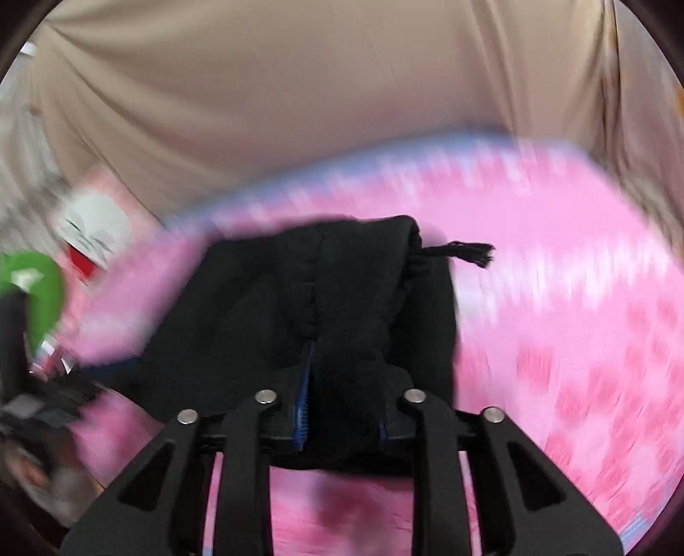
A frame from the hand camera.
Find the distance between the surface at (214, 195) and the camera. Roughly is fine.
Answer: From the lens, the surface at (214, 195) is about 25 inches away.
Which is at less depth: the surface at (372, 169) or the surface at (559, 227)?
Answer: Depth-wise, of the surface at (372, 169) and the surface at (559, 227), the nearer is the surface at (559, 227).
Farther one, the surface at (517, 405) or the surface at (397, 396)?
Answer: For the surface at (517, 405) versus the surface at (397, 396), the deeper object is the surface at (517, 405).
